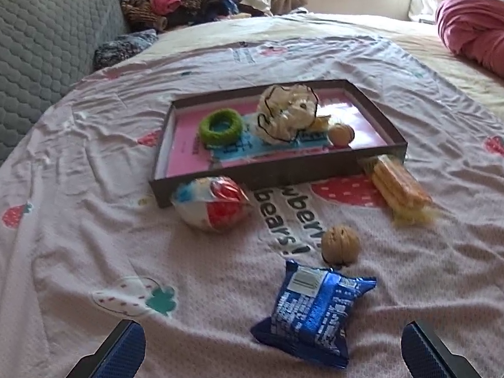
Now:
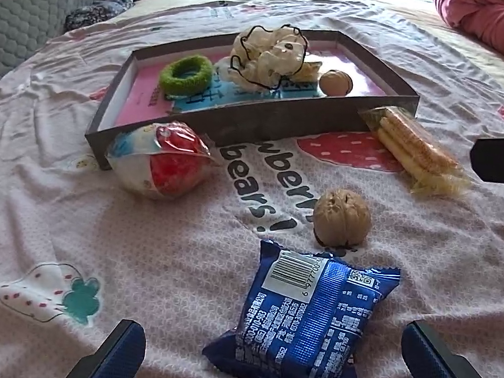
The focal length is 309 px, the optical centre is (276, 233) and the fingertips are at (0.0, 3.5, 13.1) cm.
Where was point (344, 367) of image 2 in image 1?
[336, 335]
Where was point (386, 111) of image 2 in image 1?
[378, 160]
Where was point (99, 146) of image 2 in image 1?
[163, 192]
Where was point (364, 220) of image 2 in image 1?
[354, 246]
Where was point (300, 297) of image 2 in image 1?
[310, 294]
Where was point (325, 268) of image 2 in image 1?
[325, 277]
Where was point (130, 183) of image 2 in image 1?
[190, 220]
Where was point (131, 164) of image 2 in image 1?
[192, 207]
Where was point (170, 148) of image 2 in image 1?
[221, 197]
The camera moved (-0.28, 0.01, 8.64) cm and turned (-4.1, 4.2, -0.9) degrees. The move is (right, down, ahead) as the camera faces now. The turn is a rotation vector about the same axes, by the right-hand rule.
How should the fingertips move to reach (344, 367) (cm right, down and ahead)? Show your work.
Same point in image 1: (336, 335)
Lens distortion: too large to triangulate
Estimated depth ≈ 11.4 cm
Right of the camera ≈ 2.7 cm
Down from the camera ≈ 5.4 cm
Offset = (right, down, depth) - fingertips = (2.7, 5.4, 11.4) - (0.0, 3.5, 13.1) = (2.7, 1.9, -1.7) cm
Between the fingers? maybe
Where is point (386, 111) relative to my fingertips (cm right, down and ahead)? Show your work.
Same point in image 1: (378, 160)
Lens distortion: too large to triangulate
Estimated depth ≈ 22.6 cm
Right of the camera ≈ 9.0 cm
Down from the camera ≈ -10.0 cm
Offset = (right, down, depth) - fingertips = (9.0, -10.0, 22.6) - (0.0, 3.5, 13.1) = (9.0, -13.5, 9.5) cm
Between the fingers? no
